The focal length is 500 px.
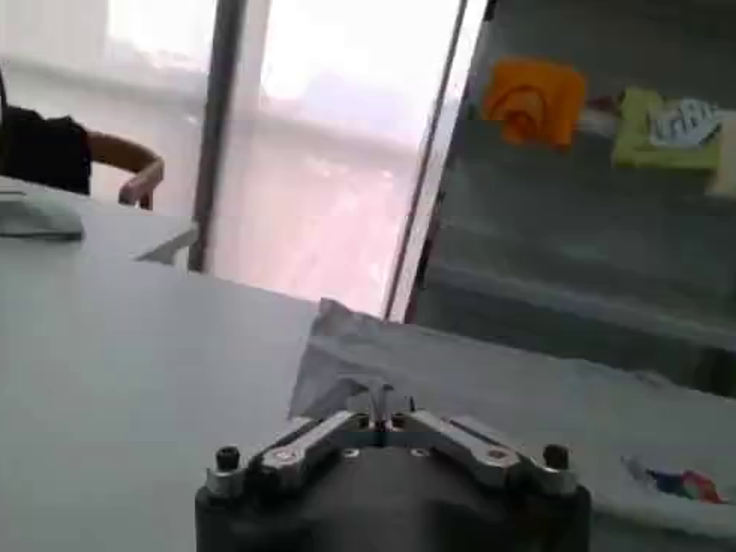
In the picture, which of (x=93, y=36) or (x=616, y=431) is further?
(x=93, y=36)

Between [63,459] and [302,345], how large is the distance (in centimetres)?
21.5

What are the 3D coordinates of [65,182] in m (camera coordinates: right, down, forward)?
(-0.901, -0.278, 1.426)

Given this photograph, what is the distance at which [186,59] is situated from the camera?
1584mm

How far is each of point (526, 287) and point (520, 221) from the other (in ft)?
1.306

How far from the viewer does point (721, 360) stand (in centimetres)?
140.4

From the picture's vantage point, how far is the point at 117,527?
0.729 ft

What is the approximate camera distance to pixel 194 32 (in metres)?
1.559

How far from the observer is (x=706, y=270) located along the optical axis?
1.412 meters

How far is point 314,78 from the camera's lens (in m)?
1.553

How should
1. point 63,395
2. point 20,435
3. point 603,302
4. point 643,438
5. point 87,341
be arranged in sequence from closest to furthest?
point 20,435, point 63,395, point 87,341, point 643,438, point 603,302

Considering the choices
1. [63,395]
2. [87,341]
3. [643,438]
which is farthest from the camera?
[643,438]

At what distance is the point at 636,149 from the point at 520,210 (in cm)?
43.6

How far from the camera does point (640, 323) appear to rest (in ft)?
3.481

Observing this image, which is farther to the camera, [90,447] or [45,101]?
[45,101]

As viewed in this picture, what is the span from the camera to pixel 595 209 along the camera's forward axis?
138.0 centimetres

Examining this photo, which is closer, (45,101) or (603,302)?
(603,302)

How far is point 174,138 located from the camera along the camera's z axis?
1.654 metres

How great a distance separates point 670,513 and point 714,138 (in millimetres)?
890

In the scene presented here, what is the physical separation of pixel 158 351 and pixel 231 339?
6.3cm

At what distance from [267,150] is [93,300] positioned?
127.8 cm

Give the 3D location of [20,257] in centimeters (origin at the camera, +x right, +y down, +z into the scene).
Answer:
(-34.8, -1.9, 47.6)

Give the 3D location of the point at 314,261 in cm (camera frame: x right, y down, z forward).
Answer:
(-18.8, -4.9, 170.6)
